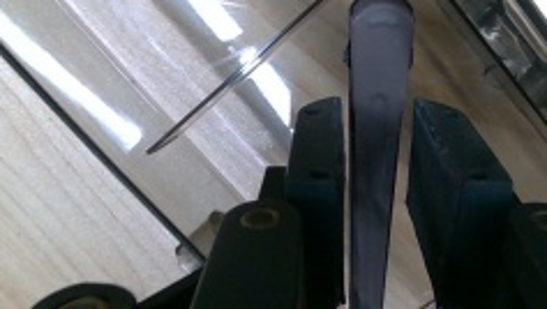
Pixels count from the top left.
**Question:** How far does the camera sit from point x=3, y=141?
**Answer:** approximately 16.1 centimetres

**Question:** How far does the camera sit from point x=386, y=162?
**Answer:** approximately 9.1 centimetres

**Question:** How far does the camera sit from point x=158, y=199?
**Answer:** approximately 15.9 centimetres

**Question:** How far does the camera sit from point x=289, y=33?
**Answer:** approximately 14.1 centimetres

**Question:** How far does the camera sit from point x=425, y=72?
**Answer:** approximately 13.9 centimetres

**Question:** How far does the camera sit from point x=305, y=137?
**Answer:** approximately 8.7 centimetres

